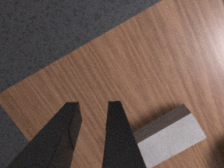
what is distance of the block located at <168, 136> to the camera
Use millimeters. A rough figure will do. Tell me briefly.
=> 301 millimeters or so.
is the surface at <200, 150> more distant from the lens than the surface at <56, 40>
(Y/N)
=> Y.
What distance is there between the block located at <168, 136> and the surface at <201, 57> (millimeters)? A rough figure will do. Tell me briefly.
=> Around 145 millimeters.
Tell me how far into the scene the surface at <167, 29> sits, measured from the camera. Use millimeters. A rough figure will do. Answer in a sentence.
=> The depth is 285 millimeters.
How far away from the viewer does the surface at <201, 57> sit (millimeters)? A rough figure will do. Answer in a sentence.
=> I'd estimate 296 millimeters.
